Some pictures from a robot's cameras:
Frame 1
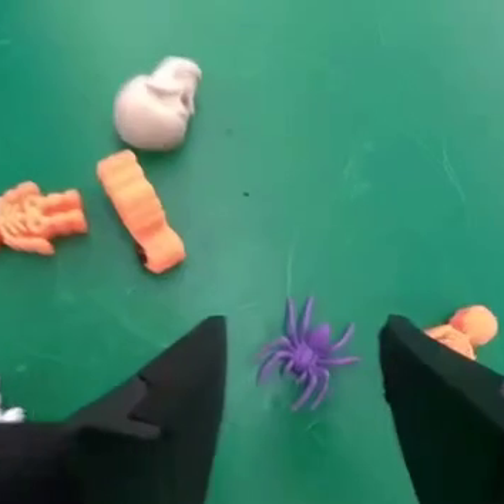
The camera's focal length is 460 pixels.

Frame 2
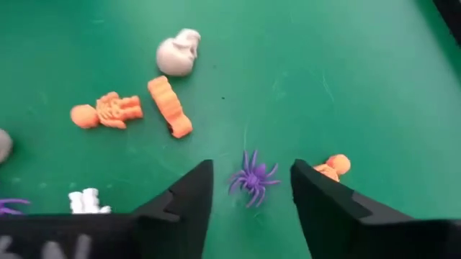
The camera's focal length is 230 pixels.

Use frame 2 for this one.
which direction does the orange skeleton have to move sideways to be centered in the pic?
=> right
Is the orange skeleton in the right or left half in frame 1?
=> left
